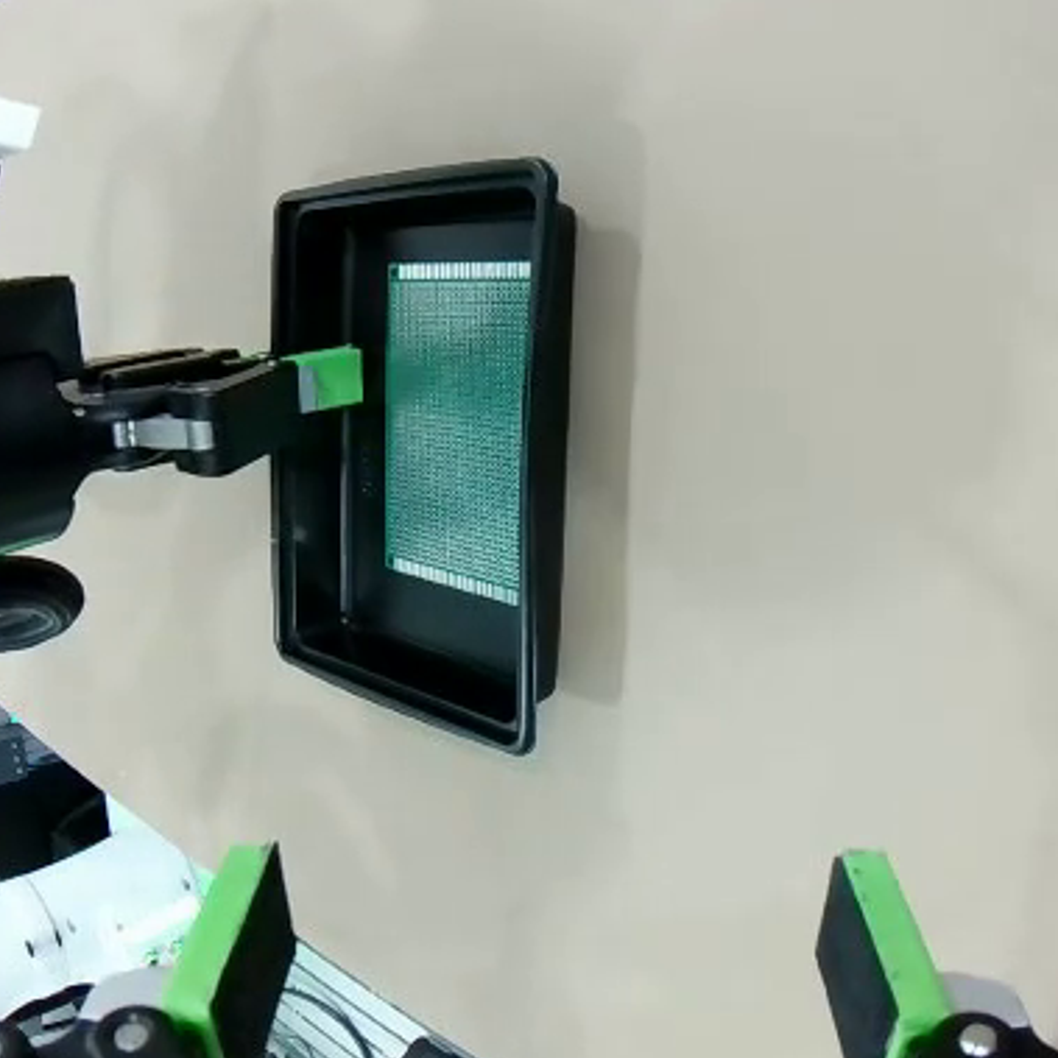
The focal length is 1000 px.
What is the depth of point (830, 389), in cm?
26.3
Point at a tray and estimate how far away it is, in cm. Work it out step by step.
Pixel: (417, 668)
Edges: (405, 706), (427, 170)
Apparent size = √((427 − 405)² + (706 − 170)²) = 536 px
True size ≈ 18.9 cm
Depth = focal length × true size ÷ apparent size = 1000 × 18.9 ÷ 536 = 35.3 cm
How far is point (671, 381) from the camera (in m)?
0.297
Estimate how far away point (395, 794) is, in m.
0.427
